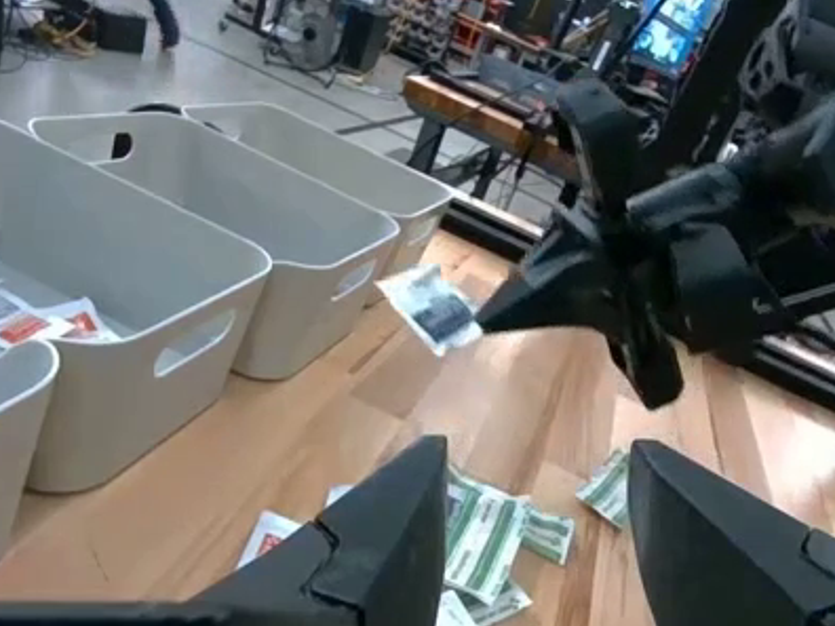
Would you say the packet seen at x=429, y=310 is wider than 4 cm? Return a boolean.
True
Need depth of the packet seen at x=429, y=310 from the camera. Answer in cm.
About 36.7 cm
